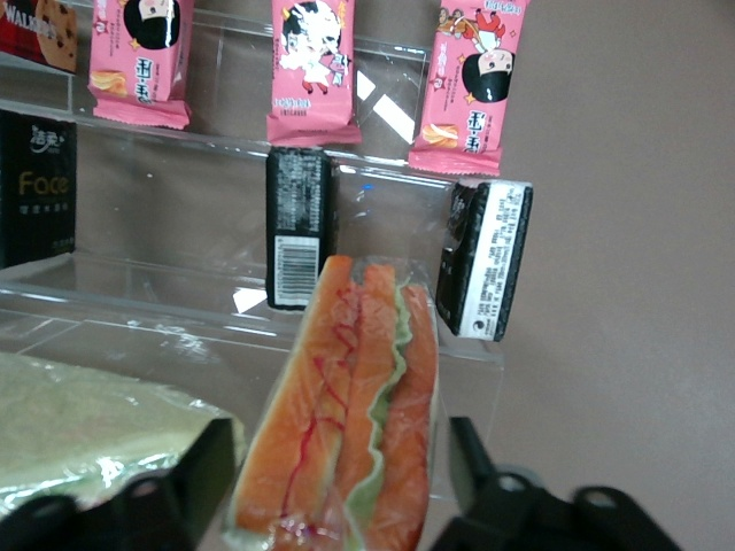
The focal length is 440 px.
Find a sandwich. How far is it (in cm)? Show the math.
Pixel: (345, 426)
Edges: (272, 400), (434, 416)
Size in the image = √((434 - 272)² + (416 - 400)²) = 163 px
True size ≈ 4.9 cm
Depth = focal length × true size / size in the image = 440 × 4.9 / 163 = 13.2 cm
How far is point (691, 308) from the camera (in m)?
0.354
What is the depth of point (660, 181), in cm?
33.5
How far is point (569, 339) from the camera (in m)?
0.359
